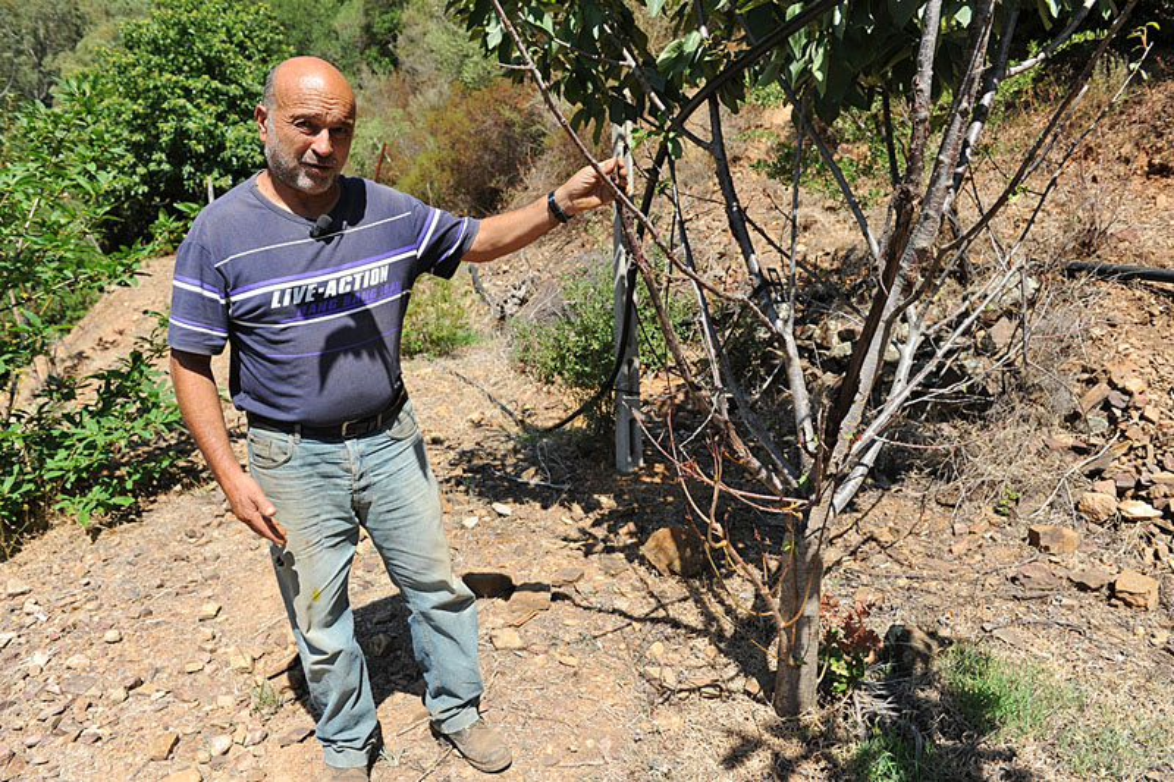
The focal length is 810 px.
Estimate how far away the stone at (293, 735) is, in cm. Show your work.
Endpoints: (279, 745), (312, 724)
True size ≈ 12.3 cm
Apparent size = √((312 - 279)² + (745 - 724)²) = 39 px
Depth = focal length · true size / apparent size = 810 · 12.3 / 39 = 255.5 cm
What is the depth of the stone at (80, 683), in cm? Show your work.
Endpoints: (59, 686), (96, 684)
True size ≈ 12.6 cm
Apparent size = √((96 - 59)² + (686 - 684)²) = 37 px
Depth = focal length · true size / apparent size = 810 · 12.6 / 37 = 275.8 cm
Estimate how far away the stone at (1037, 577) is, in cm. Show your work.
Endpoints: (1010, 578), (1058, 578)
True size ≈ 18.8 cm
Apparent size = 1058 - 1010 = 48 px
Depth = focal length · true size / apparent size = 810 · 18.8 / 48 = 317.2 cm
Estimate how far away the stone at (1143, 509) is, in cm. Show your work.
Endpoints: (1118, 511), (1161, 511)
True size ≈ 18.3 cm
Apparent size = 1161 - 1118 = 43 px
Depth = focal length · true size / apparent size = 810 · 18.3 / 43 = 344.7 cm
